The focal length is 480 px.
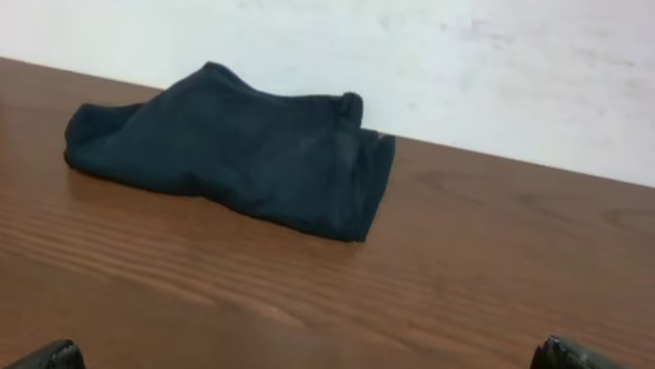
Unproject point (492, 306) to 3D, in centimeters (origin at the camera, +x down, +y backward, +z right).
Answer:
(9.4, -36.9, 12.7)

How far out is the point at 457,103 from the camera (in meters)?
0.581

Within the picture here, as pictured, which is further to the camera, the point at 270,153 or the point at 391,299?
the point at 270,153

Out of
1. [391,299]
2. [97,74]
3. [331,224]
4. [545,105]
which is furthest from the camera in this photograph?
[97,74]

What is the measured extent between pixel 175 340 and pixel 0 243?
0.163m

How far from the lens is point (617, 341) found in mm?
358

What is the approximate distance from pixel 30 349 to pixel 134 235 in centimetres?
11.9

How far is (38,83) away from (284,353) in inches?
19.80

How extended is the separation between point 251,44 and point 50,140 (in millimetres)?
250

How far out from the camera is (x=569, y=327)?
36.4cm

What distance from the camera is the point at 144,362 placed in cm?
27.7

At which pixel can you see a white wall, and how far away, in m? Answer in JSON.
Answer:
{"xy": [426, 18], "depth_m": 0.540}

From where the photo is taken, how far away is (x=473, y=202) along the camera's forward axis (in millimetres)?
501

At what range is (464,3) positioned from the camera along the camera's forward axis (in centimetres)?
52.9

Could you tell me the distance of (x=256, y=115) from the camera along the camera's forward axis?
0.499 meters

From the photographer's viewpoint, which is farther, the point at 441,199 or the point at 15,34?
the point at 15,34

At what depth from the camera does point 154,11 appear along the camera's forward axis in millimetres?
575

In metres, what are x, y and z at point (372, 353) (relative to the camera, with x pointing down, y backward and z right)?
(0.110, -0.310, 0.029)
